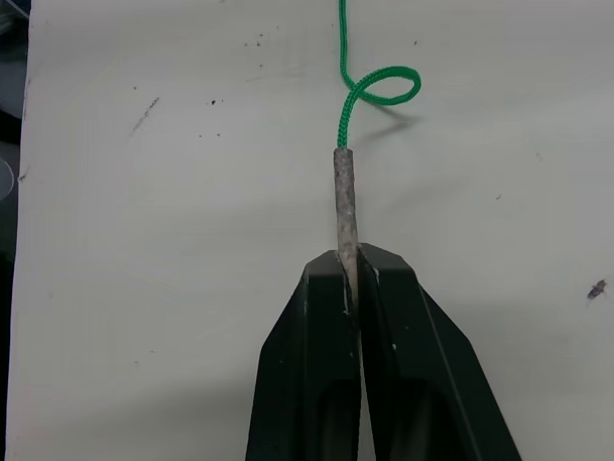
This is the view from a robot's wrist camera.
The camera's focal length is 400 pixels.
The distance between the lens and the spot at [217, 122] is 13.1 centimeters.
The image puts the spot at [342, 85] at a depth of 13.1 centimeters.
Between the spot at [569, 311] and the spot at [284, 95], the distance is 10.6 centimeters.
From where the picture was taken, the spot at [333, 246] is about 11.1 centimeters away.
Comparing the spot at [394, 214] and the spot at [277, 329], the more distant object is the spot at [394, 214].
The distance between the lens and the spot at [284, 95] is 13.2 centimeters.
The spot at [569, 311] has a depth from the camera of 10.3 centimeters.
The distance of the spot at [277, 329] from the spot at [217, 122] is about 8.3 centimeters.
